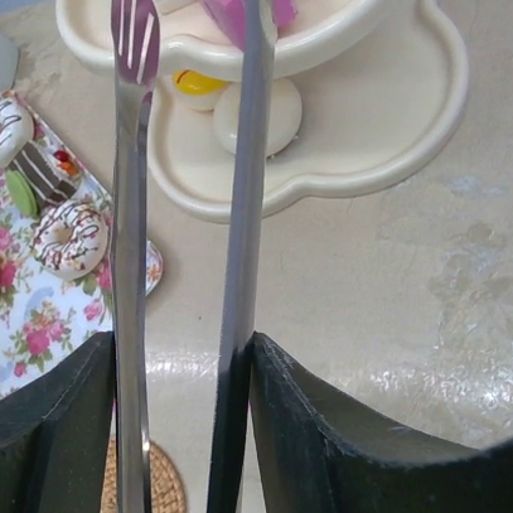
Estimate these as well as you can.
(1) To tow the floral tray @ column 40, row 317 closer to the centre of the photo, which side of it should the rope be tied to, right or left?
Solution: Right
(2) For a grab at the centre of this view, which way should the robot correct to get the floral tray @ column 40, row 317, left or right?
Solution: Left
